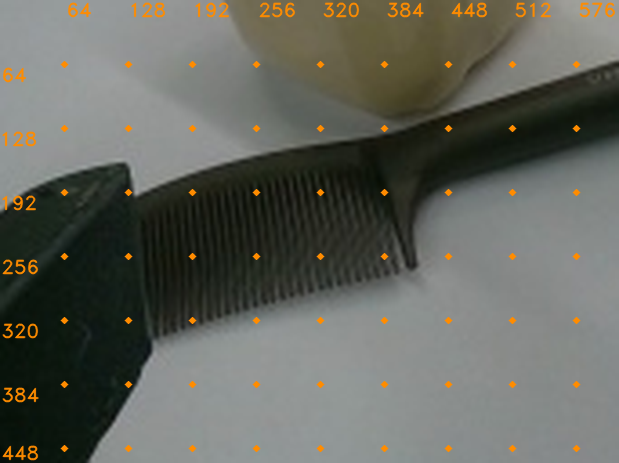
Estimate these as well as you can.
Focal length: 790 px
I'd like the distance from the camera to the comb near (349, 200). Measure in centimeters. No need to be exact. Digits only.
23
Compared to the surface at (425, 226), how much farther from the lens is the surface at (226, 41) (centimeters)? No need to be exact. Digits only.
7
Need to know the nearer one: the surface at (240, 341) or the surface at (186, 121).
surface at (240, 341)
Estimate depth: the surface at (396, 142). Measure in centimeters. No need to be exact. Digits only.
23
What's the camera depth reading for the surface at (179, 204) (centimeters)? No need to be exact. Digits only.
24
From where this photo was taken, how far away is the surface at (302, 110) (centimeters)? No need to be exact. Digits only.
26
